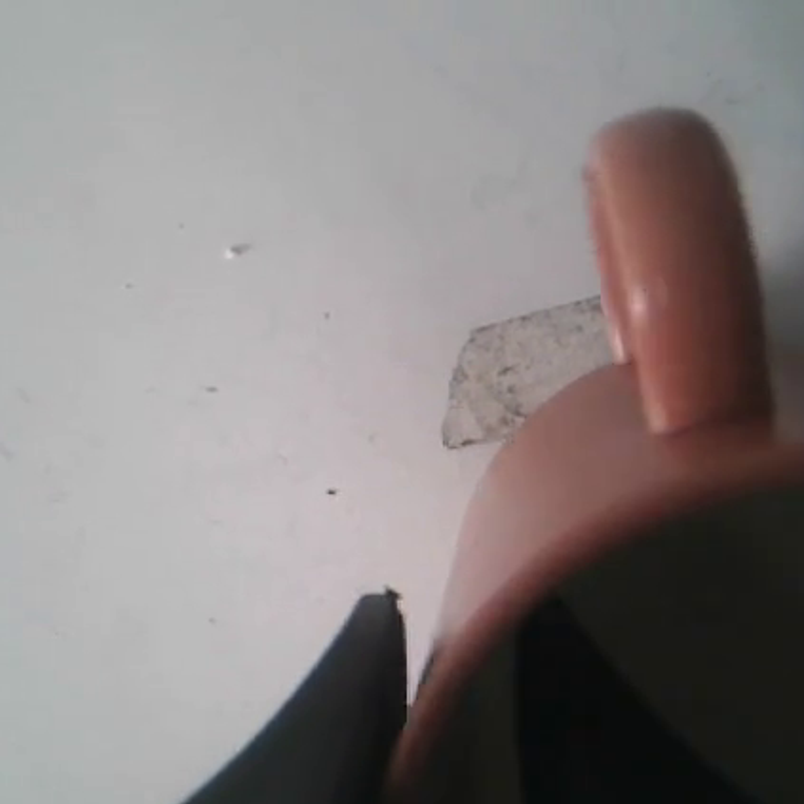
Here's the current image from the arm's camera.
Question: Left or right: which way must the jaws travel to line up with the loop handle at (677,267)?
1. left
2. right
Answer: 2

